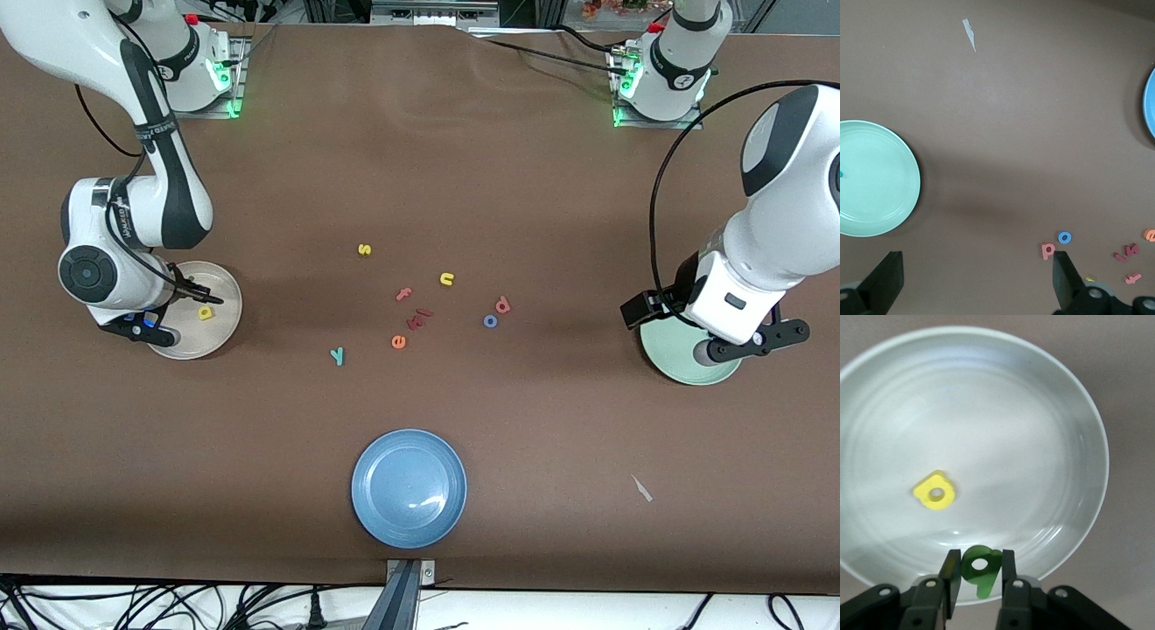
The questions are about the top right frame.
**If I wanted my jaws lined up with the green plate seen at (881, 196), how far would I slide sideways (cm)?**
18.8 cm left.

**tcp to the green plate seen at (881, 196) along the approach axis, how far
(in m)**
About 0.277 m.

